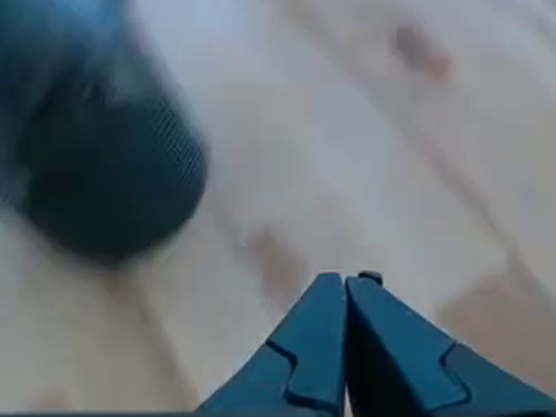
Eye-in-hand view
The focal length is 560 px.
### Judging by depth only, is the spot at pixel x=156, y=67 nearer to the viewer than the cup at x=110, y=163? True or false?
false

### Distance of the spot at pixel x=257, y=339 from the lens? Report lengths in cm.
Approximately 20.7 centimeters.

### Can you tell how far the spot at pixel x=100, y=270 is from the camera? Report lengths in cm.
22.8 centimeters, roughly.

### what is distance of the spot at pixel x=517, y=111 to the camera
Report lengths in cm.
Roughly 23.1 centimeters from the viewpoint.

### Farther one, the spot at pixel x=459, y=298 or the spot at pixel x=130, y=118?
The spot at pixel x=130, y=118 is further away.

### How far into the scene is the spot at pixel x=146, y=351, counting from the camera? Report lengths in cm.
Around 21.1 centimeters.

